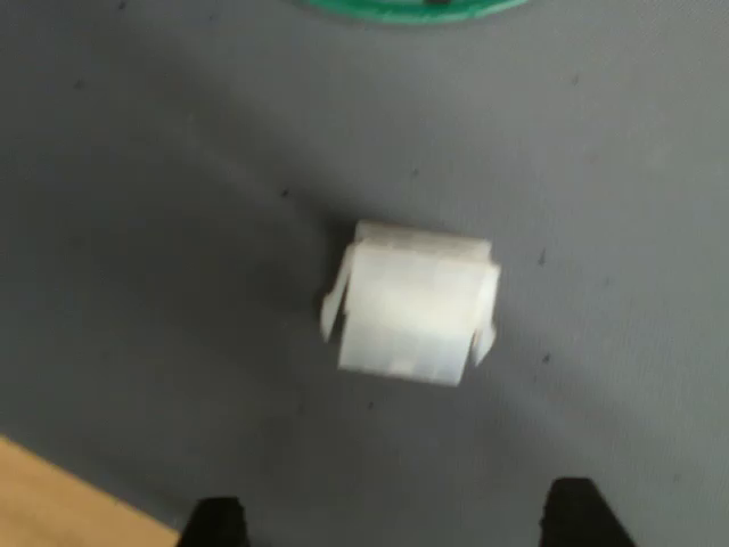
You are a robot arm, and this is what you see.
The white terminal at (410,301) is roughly 3.0cm across.
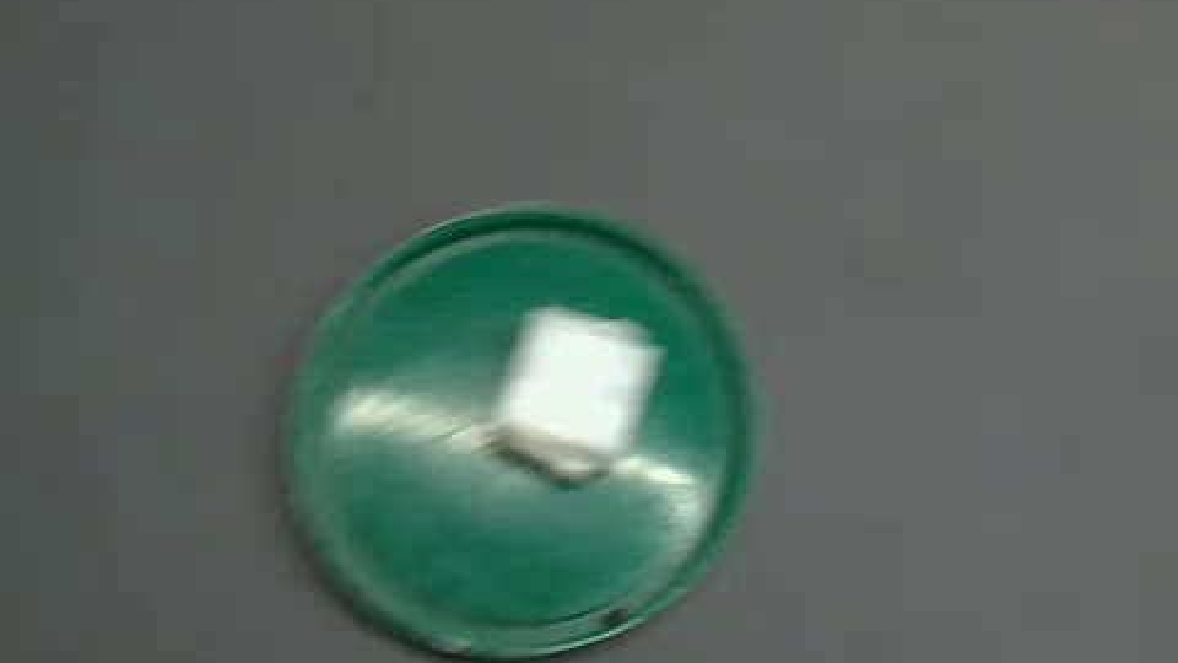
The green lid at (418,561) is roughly 8.9cm across.
